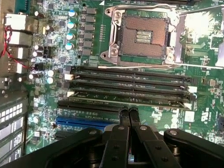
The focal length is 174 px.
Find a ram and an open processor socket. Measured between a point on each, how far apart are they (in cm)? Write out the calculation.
Ram: at (130, 98), depth: about 22.1 cm
Open processor socket: at (145, 38), depth: about 21.8 cm
Difference in the image plane: about 7.9 cm
Depth difference = 22.1 - 21.8 = 0.3 cm
Total distance = sqrt(difference in the image plane^2 + depth difference^2) = sqrt(7.9^2 + 0.3^2) = 7.9 cm
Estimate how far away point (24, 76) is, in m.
0.227
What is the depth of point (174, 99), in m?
0.216
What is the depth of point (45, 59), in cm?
22.7
